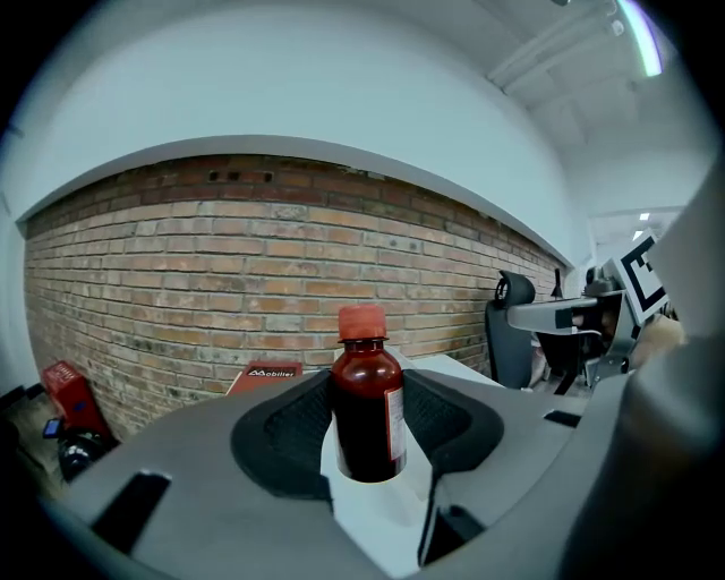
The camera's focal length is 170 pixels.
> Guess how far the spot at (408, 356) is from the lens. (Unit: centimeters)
63.5cm
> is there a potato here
nope
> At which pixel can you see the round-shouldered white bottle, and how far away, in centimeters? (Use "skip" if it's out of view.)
skip
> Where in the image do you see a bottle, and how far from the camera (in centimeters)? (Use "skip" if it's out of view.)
(367, 411), 8.1cm
